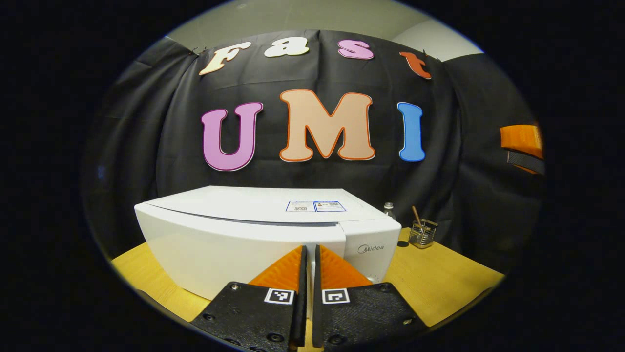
Q1. In this picture, how far from the camera is the surface at (319, 180)?
A. 52.7 cm
B. 25.7 cm
A1. A

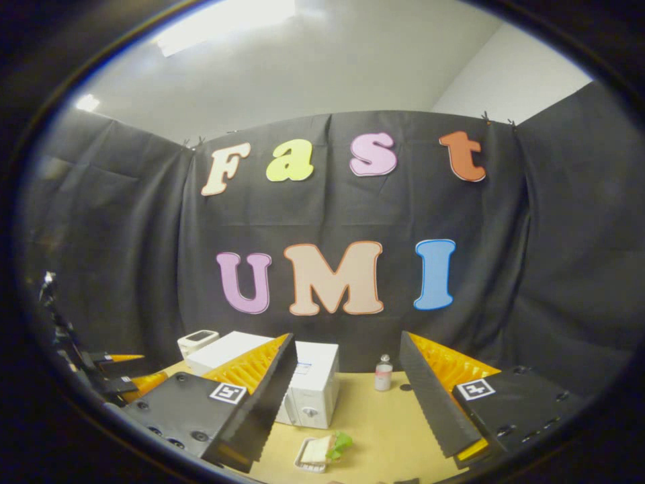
Q2. In this picture, how far from the camera is the bottle at (383, 374)?
A. 201.5 cm
B. 31.5 cm
C. 58.4 cm
D. 108.5 cm
A2. C

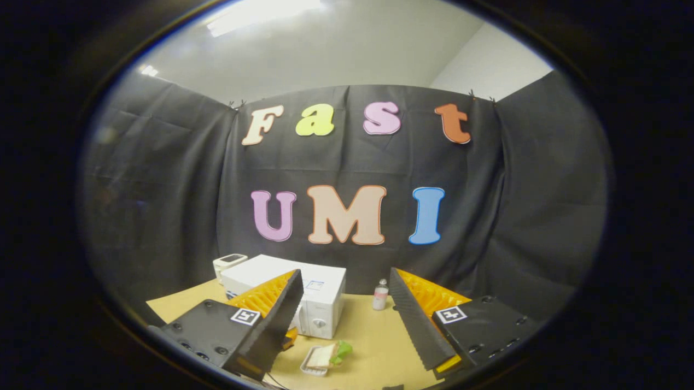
Q3. In this picture, how far from the camera is the small bottle at (380, 296)?
A. 34.5 cm
B. 61.3 cm
C. 109.0 cm
A3. B

